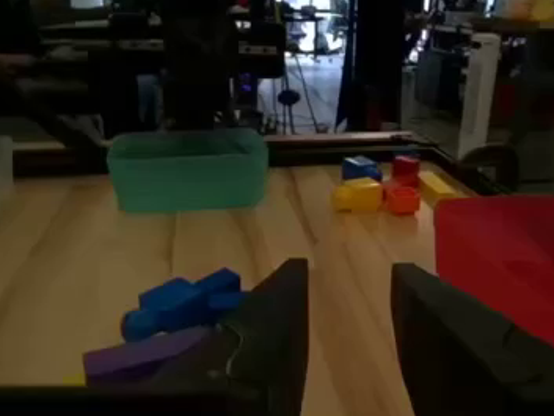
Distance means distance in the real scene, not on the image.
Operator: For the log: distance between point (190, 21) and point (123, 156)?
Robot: 7.8 inches.
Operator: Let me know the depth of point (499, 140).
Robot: 123.6 inches.
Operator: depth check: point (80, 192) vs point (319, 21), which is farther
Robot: Point (319, 21).
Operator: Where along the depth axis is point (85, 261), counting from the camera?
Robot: 19.4 inches.
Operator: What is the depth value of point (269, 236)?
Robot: 21.3 inches.
